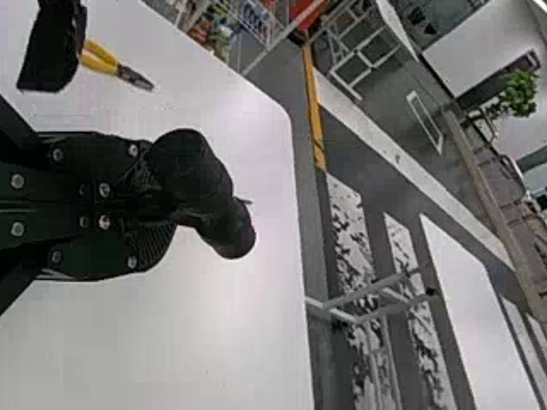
- Checking: how far is the surface at (383,127) from my camera right now?
[A] 2.13 m
[B] 0.55 m
[C] 1.08 m
[D] 4.21 m
- D
- How much distance separates the camera from the surface at (224,69)?
[A] 0.85 m
[B] 1.70 m
- A
- Depth estimate for the surface at (58,296), please.
[A] 0.40 m
[B] 1.51 m
[C] 0.21 m
[D] 0.78 m
- A
- From the camera, how far is the surface at (441,169)?
[A] 5.27 m
[B] 8.56 m
- A
- The surface at (224,69) from the surface at (441,169), distance?
[A] 9.72 m
[B] 5.11 m
- B
- Camera distance of the surface at (33,354)?
[A] 0.70 m
[B] 0.36 m
[C] 0.10 m
[D] 0.19 m
- B
- Estimate the distance between the camera and the surface at (506,217).
[A] 3.26 m
[B] 6.48 m
[C] 12.91 m
- B
- Please tell me the depth of the surface at (404,190) as seen from the camera.
[A] 15.58 m
[B] 3.65 m
[C] 7.54 m
[D] 32.17 m
- B
